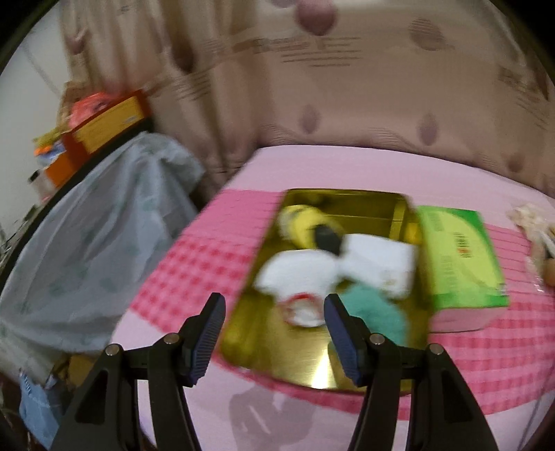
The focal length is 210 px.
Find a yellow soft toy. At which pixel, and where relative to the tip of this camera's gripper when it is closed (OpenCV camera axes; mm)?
(302, 222), offset (35, -55, 131)

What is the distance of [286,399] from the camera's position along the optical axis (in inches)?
6.05

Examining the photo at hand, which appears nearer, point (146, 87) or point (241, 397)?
point (241, 397)

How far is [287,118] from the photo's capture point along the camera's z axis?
0.486 m

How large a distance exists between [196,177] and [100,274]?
0.513m

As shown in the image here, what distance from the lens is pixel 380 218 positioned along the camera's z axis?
0.280m

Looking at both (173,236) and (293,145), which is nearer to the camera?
(293,145)

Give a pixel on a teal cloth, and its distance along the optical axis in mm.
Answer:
(375, 309), 169 mm

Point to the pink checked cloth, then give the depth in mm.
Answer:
(194,274), 282 mm

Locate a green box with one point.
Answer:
(458, 257)

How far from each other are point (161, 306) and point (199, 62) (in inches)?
22.76

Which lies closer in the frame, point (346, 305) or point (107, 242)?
point (346, 305)

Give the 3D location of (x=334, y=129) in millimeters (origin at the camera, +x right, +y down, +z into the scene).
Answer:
(149, -269, 460)

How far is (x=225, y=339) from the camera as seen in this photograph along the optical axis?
6.51 inches

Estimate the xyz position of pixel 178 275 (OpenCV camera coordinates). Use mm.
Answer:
(-139, 54, 287)

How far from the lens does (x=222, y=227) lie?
34.3 cm

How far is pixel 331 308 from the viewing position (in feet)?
0.346

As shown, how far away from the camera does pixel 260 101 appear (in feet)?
1.541

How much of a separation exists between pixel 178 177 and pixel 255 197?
0.530 metres

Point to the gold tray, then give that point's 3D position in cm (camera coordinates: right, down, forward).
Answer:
(312, 368), at (3.6, 12.1, 17.1)

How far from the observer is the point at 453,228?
163 mm

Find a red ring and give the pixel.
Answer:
(304, 307)

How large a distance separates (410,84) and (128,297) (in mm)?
987
